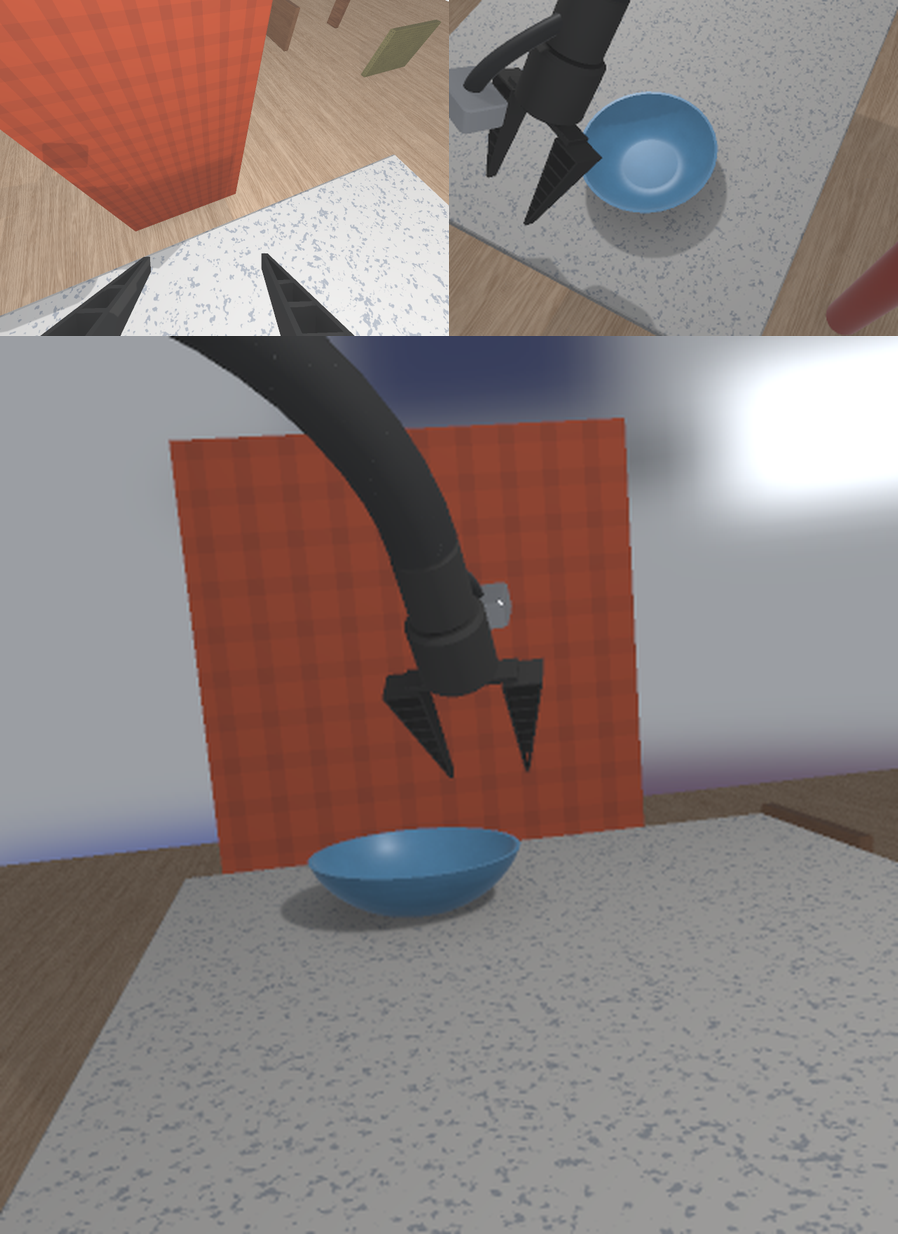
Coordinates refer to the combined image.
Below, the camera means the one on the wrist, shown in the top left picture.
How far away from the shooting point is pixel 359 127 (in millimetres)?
1439

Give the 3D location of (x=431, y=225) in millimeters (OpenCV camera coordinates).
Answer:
(213, 59, 204)

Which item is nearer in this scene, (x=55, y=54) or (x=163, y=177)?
(x=55, y=54)

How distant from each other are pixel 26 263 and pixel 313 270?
4.175 feet

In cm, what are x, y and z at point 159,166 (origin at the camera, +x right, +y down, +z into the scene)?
(-21.5, -0.3, 65.5)

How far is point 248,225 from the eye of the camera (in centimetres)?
19.8

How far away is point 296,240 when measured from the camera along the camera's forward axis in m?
0.191

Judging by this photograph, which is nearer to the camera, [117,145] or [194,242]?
[194,242]

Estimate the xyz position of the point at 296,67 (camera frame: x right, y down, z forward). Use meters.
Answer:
(0.664, -0.930, 1.828)

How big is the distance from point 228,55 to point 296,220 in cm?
38.7

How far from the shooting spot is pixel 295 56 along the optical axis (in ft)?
6.338

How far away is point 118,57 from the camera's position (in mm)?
355

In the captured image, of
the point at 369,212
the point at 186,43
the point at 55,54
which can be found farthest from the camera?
the point at 186,43

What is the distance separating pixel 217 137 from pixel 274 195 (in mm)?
622

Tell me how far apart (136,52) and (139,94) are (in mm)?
87

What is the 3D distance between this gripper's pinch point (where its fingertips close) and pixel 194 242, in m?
0.078

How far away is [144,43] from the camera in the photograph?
354 mm

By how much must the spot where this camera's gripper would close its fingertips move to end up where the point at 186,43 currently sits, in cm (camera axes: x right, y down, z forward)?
(-6.3, -29.4, 26.9)

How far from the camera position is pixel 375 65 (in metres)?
1.693

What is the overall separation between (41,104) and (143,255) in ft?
2.567

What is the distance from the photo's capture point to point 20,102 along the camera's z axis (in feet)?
1.153

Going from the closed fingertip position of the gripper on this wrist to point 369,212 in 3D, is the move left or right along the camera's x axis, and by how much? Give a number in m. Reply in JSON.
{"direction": "right", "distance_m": 0.163}

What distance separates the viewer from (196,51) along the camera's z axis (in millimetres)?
401

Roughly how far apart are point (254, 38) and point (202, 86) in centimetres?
15.2

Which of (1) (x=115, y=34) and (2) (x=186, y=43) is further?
(2) (x=186, y=43)

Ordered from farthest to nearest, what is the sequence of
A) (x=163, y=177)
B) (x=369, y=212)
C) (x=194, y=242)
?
(x=163, y=177) → (x=369, y=212) → (x=194, y=242)
